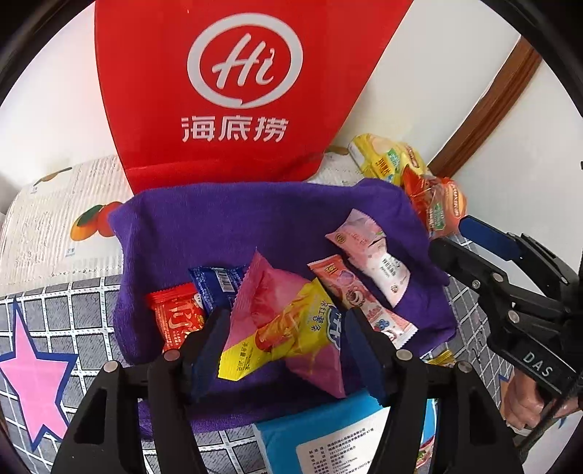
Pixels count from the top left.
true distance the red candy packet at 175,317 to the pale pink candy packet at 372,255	0.21 m
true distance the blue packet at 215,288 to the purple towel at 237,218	0.08 m
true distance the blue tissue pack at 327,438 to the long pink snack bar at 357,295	0.13 m
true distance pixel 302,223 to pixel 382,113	0.29 m
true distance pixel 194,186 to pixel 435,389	0.23 m
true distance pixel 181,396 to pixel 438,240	0.15 m
